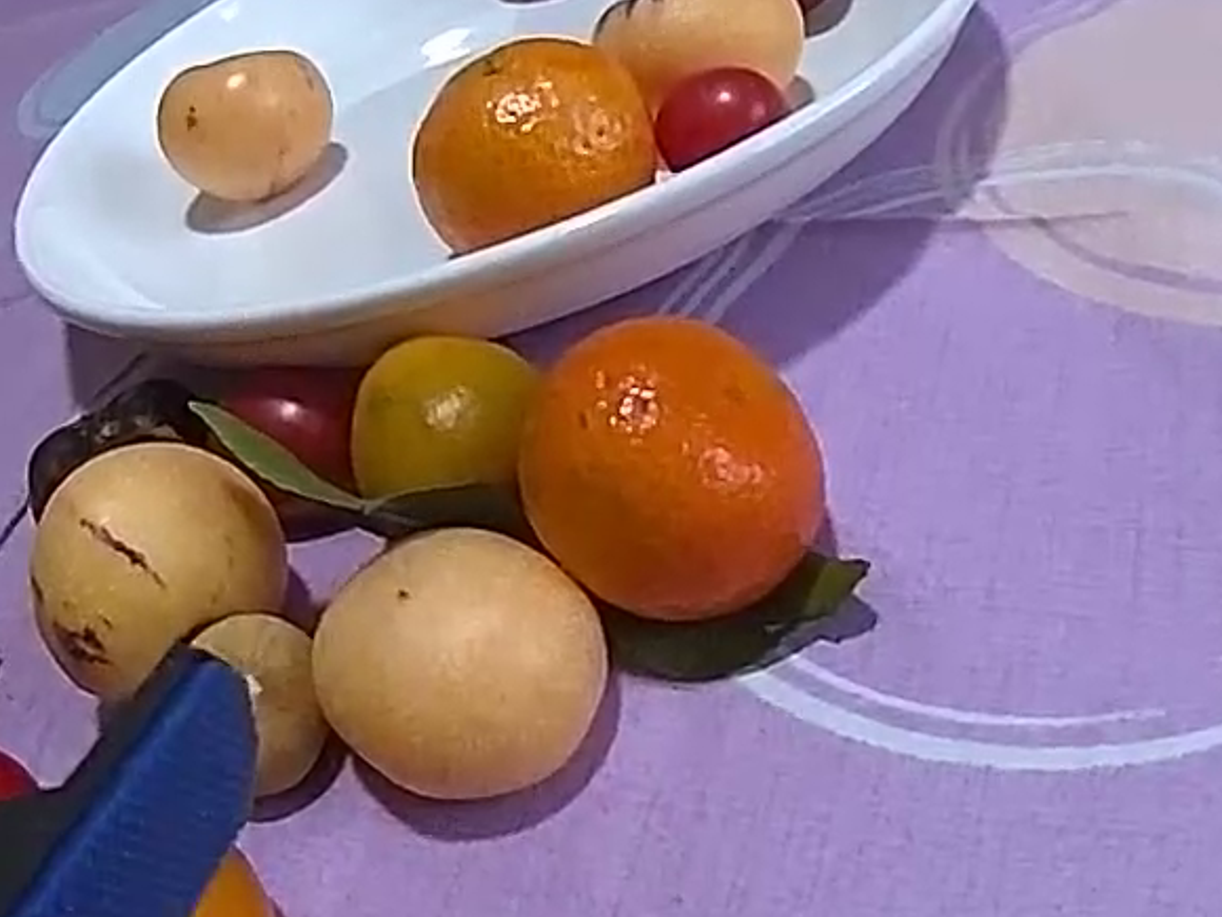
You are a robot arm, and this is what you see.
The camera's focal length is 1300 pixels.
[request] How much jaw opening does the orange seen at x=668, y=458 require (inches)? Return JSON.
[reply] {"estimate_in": 1.8}
